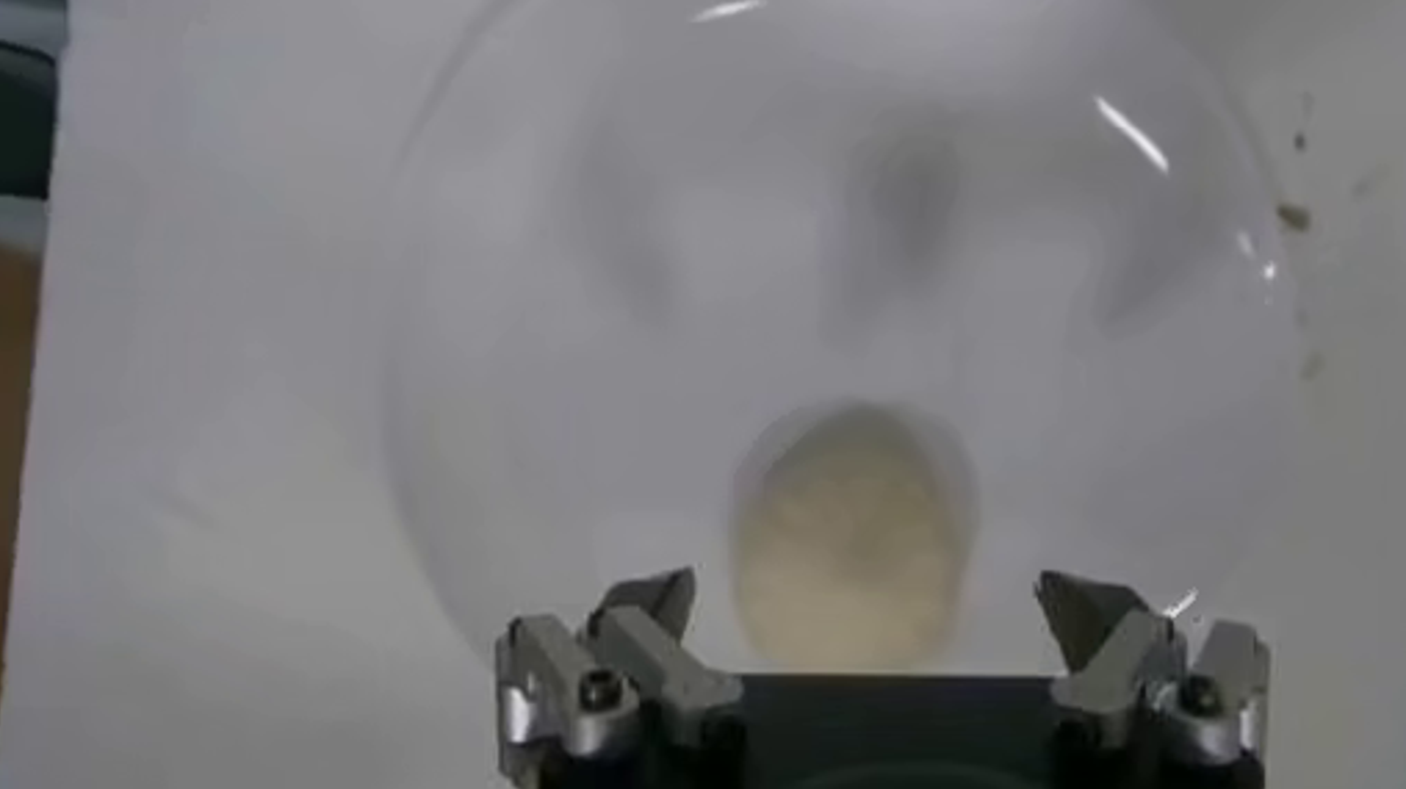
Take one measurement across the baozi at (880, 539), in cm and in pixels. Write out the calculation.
Actual size ~ 8.2 cm
Endpoints: (737, 539), (967, 539)
Apparent size = 967 - 737 = 230 px
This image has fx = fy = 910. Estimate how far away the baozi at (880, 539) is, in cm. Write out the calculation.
Distance from the camera = focal length * actual size / apparent size = 910 * 8.2 / 230 = 32.4 cm
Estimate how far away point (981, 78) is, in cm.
32.2
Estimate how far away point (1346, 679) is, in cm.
34.0
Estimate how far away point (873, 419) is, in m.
0.325
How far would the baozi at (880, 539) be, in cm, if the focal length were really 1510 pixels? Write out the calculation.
Distance from the camera = focal length * actual size / apparent size = 1510 * 8.2 / 230 = 53.8 cm
